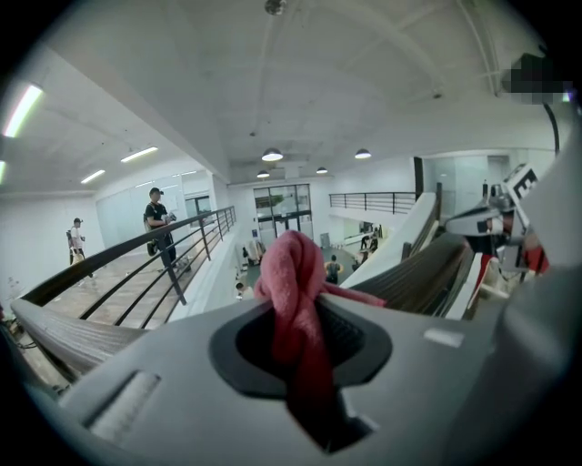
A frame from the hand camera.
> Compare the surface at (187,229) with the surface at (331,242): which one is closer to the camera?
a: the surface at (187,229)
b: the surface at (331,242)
a
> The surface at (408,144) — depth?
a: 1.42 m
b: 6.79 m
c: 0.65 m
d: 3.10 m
d
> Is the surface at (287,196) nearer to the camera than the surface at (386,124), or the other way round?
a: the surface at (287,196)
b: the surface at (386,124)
b
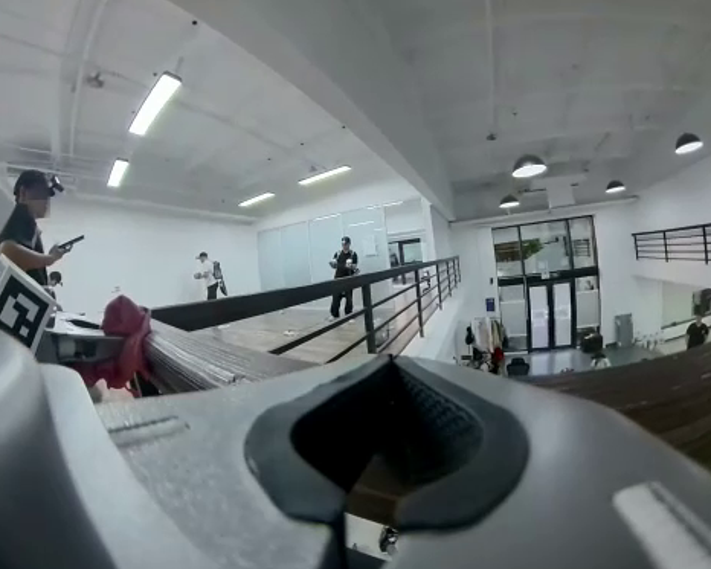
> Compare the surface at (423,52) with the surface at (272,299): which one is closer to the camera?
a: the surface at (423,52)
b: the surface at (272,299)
b
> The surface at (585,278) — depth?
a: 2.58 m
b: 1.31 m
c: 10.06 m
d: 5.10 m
d
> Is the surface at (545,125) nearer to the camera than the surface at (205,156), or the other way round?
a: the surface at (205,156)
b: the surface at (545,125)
b
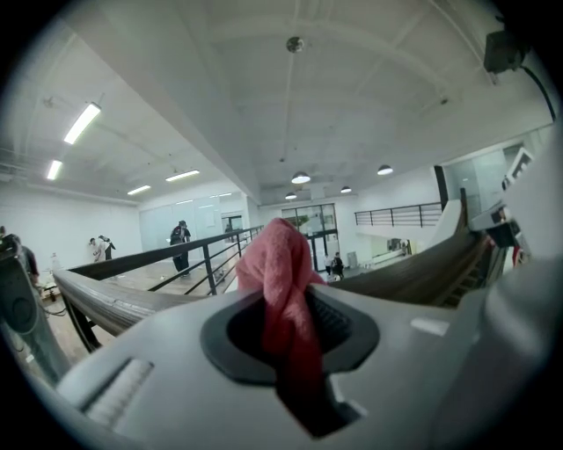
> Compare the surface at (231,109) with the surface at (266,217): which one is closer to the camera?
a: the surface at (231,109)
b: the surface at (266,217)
a
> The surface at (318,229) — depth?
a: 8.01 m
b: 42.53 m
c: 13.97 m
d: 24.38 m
a
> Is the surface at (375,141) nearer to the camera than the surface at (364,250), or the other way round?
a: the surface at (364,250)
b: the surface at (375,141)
b
